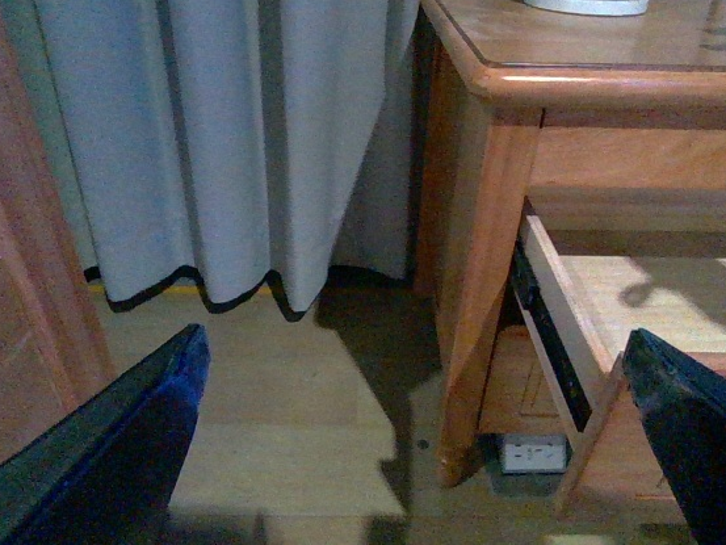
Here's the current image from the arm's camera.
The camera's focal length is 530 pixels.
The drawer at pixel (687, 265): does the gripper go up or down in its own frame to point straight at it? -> down
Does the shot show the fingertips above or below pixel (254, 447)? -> above
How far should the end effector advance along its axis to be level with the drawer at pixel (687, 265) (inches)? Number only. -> 11.5
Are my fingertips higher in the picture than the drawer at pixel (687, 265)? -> no
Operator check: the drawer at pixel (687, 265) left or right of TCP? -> right
